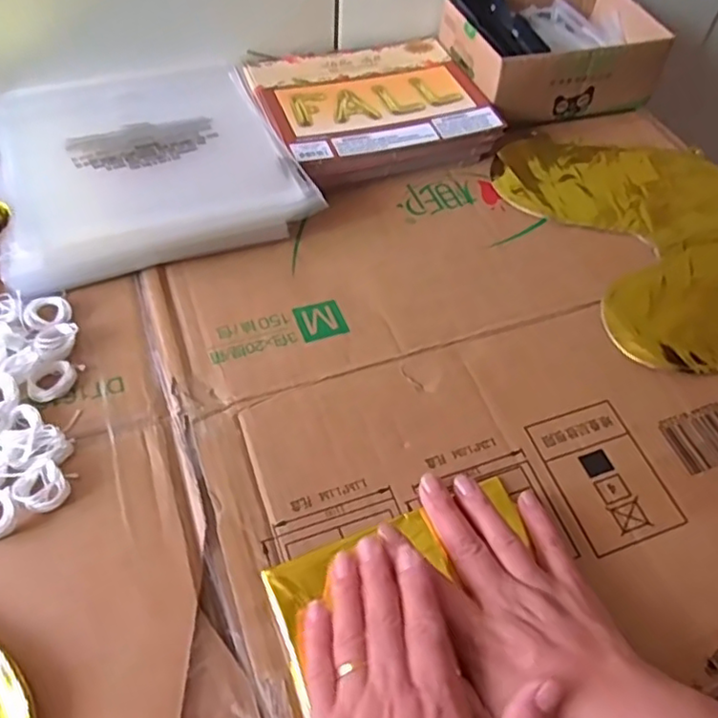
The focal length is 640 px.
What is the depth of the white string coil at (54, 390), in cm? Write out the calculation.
Edge pixels: (26, 382), (75, 381)
Physical size ≈ 3.1 cm
Apparent size = √((75 - 26)² + (382 - 381)²) = 49 px
Distance from the camera = focal length · physical size / apparent size = 640 · 3.1 / 49 = 40.5 cm
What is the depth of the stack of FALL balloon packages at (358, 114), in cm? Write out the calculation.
Edge pixels: (243, 69), (504, 127)
Physical size ≈ 24.2 cm
Apparent size = √((504 - 243)² + (127 - 69)²) = 267 px
Distance from the camera = focal length · physical size / apparent size = 640 · 24.2 / 267 = 58.0 cm
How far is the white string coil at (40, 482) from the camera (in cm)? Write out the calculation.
Edge pixels: (21, 505), (60, 468)
Physical size ≈ 3.0 cm
Apparent size = √((60 - 21)² + (505 - 468)²) = 54 px
Distance from the camera = focal length · physical size / apparent size = 640 · 3.0 / 54 = 35.6 cm
